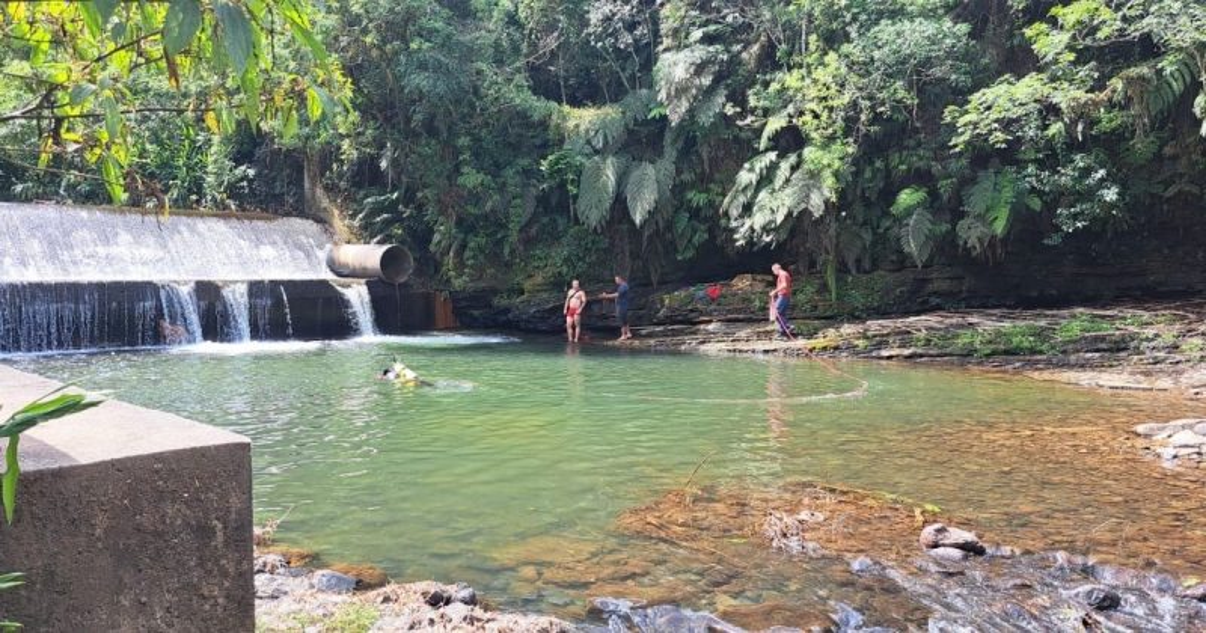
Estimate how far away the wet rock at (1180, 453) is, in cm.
661.7
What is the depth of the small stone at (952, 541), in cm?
452.0
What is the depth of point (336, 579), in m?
3.90
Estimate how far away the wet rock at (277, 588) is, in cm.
375.0
